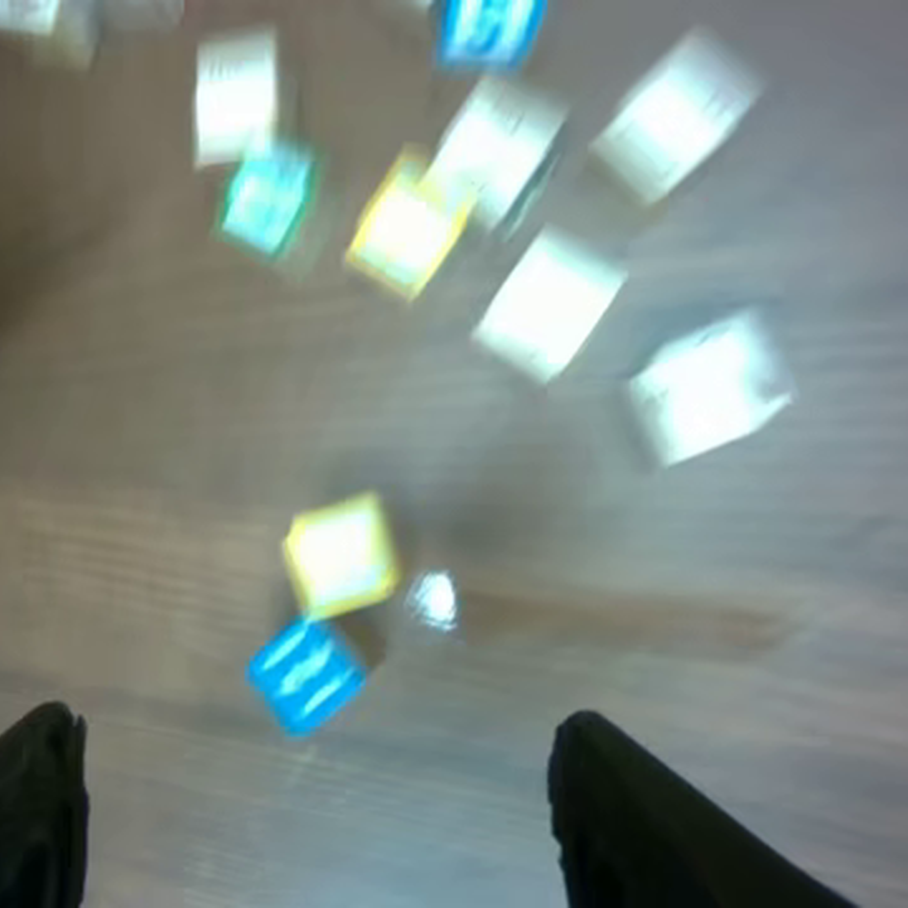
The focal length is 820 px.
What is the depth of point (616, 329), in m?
0.284
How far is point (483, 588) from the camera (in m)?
0.291
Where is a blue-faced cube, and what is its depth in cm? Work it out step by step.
Location: (308, 677)
Edges: (270, 704), (344, 643)
Size in pixels = sqrt((344 - 270)**2 + (704 - 643)**2) = 96 px
Physical size ~ 3.3 cm
Distance = focal length * physical size / size in pixels = 820 * 3.3 / 96 = 28.2 cm
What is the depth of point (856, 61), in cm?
26.9
